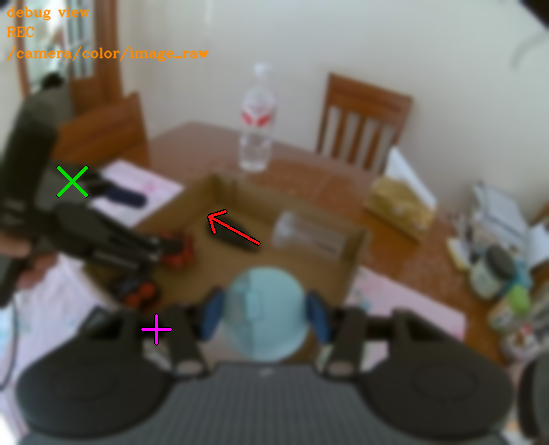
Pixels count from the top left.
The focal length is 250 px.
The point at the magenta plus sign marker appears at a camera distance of 0.086 metres.
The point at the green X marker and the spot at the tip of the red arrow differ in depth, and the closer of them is the point at the green X marker.
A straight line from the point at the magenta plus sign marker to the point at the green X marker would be 0.172 metres long.
